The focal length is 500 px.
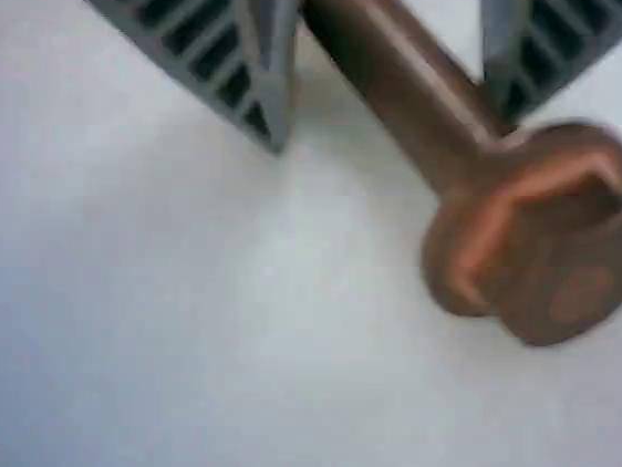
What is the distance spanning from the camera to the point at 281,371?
15.8 cm

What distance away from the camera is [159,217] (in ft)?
0.437

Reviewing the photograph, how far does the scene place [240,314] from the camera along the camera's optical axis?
14.8 cm

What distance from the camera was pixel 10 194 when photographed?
13.2 centimetres

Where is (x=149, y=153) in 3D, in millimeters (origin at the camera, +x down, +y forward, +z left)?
(-20, 125, 40)

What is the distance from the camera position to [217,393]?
16.3 centimetres

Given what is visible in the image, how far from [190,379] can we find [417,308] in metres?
0.076

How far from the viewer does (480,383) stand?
15.6 centimetres

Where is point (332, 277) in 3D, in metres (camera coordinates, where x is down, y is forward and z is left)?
(0.012, 0.140, -0.006)

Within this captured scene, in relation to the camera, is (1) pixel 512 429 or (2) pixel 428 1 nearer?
(2) pixel 428 1

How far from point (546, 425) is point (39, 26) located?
18.3 centimetres

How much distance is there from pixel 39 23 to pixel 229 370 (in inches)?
4.22

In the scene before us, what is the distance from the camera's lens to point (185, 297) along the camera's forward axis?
0.145 metres

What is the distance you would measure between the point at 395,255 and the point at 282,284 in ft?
0.108

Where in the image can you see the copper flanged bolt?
(445, 115)

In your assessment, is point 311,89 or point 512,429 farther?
point 512,429

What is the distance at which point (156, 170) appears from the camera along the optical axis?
12.7cm
